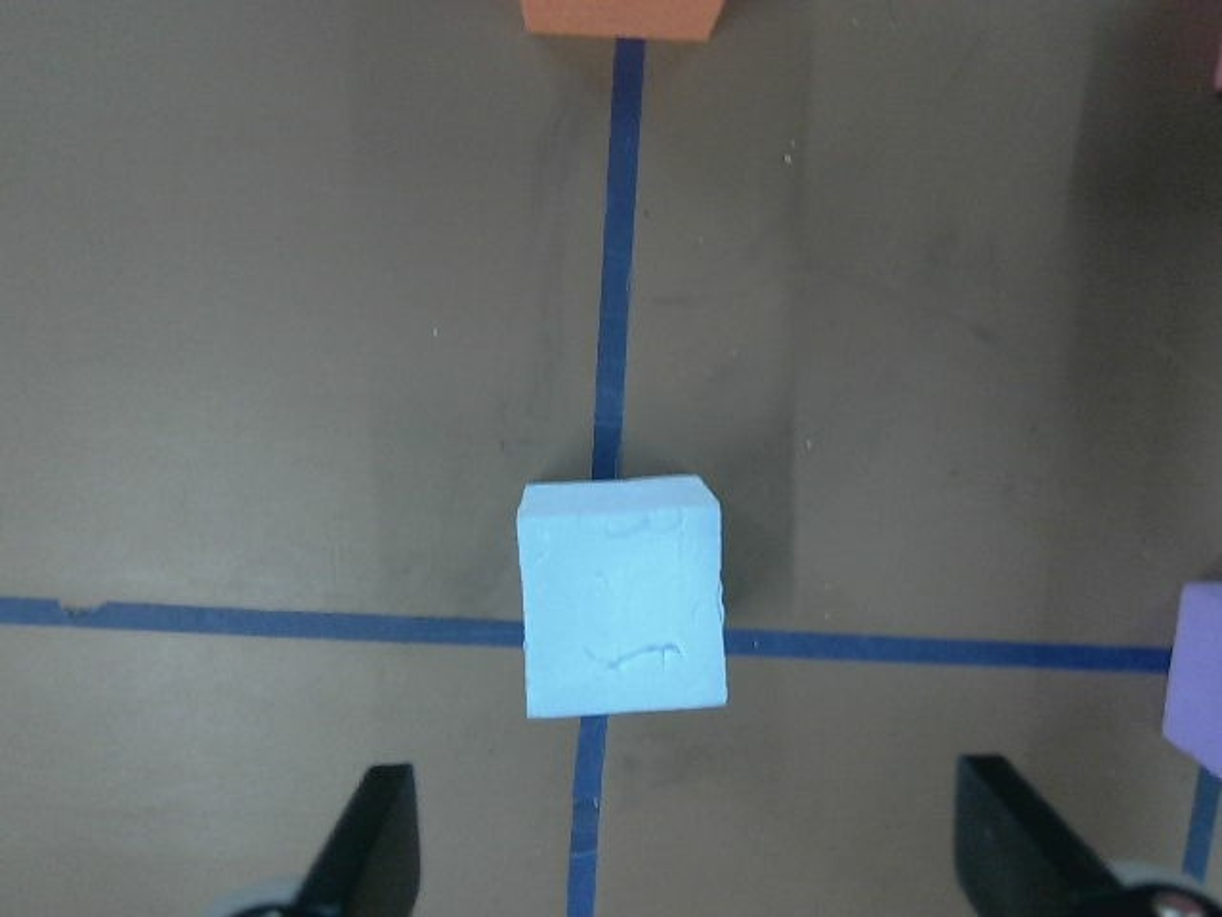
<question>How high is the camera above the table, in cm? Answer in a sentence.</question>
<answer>The lens's height over the table is 30.7 cm.</answer>
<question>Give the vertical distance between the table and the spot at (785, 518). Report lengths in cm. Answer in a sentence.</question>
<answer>Measured up from the table, the spot at (785, 518) is at 0.0 cm.</answer>
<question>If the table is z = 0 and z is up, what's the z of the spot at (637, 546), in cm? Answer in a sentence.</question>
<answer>Relative to the table, the height of the spot at (637, 546) is 5.9 cm.</answer>
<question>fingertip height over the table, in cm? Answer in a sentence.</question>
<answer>The tool tip's height over the table is 15.7 cm.</answer>
